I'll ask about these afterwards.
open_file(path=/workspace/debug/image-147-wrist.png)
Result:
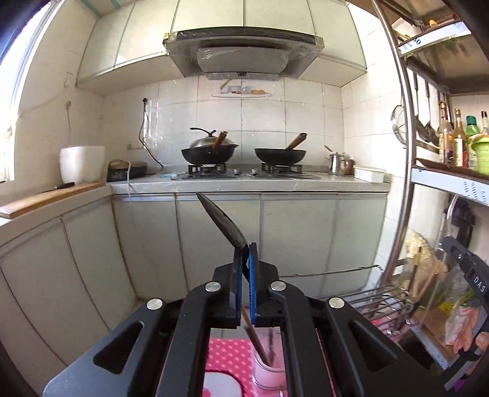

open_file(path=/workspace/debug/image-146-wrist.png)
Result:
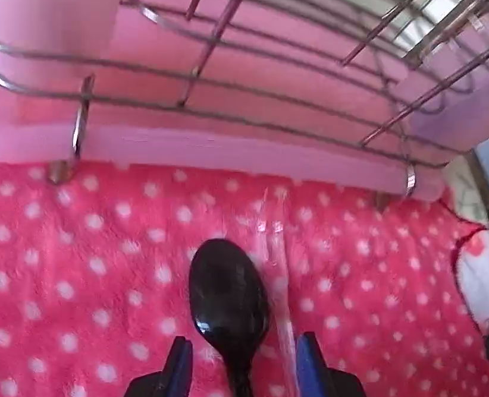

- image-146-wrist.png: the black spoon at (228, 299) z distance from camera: 14.8 cm.
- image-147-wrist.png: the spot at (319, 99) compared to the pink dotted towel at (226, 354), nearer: The pink dotted towel at (226, 354).
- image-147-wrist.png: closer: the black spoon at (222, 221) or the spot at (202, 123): The black spoon at (222, 221).
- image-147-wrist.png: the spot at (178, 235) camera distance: 87.9 cm.
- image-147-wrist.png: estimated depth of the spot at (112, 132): 123.5 cm.
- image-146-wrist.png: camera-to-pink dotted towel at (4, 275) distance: 12.0 cm.
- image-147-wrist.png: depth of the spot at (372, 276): 100.6 cm.
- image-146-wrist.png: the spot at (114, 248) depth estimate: 14.6 cm.
